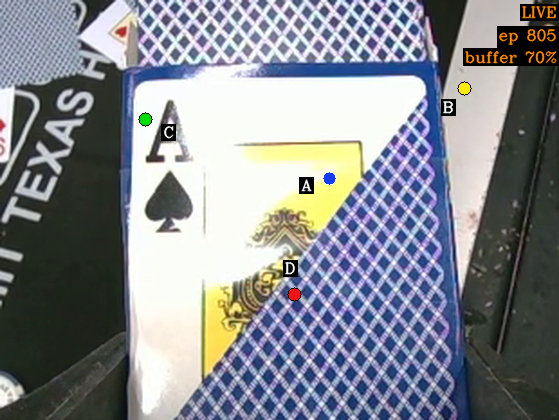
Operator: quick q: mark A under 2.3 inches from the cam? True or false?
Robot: false
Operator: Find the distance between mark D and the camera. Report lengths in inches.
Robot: The depth is 5.2 inches.
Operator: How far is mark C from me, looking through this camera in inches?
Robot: I'd estimate 5.8 inches.
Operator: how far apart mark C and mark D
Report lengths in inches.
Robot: My estimate is 1.9 inches.
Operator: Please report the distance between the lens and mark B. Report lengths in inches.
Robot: Looks like 18.4 inches.
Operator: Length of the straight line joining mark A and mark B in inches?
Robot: It's about 14.0 inches.
